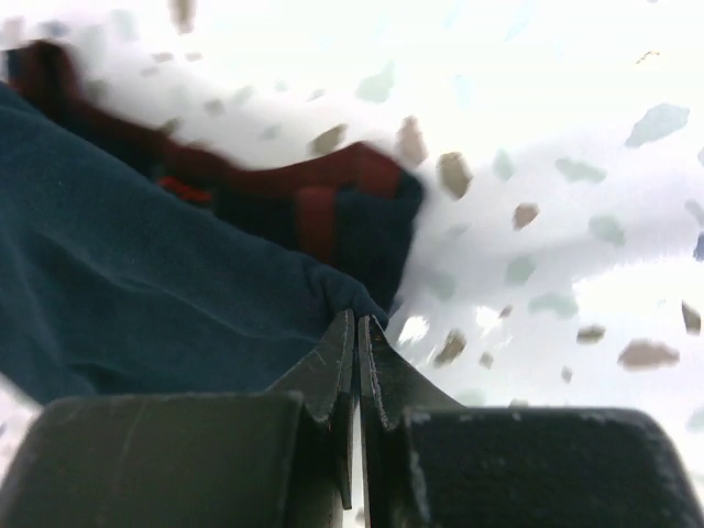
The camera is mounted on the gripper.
I need to know which is nearer the camera, the point at (x=162, y=372) or the point at (x=656, y=218). Answer in a sentence.
Answer:
Looking at the point at (x=162, y=372) and the point at (x=656, y=218), the camera sits closer to the point at (x=656, y=218).
Give me the depth of the point at (x=593, y=486). (Unit: m) Answer in a sentence.
Answer:
The distance from the camera to the point at (x=593, y=486) is 0.029 metres.
Is the point at (x=146, y=96) nearer the camera than the point at (x=590, y=187), or is it the reverse? Answer in a sentence.
Answer:
Between the point at (x=590, y=187) and the point at (x=146, y=96), the nearer to the camera turns out to be the point at (x=590, y=187).
Distance of the point at (x=417, y=254) from camera < 0.27 metres? Reply YES or NO.
Answer:
YES
Report the depth value at the point at (x=26, y=136). (Unit: m) Answer in a sentence.
Answer:
From the lens, the point at (x=26, y=136) is about 0.209 metres away.
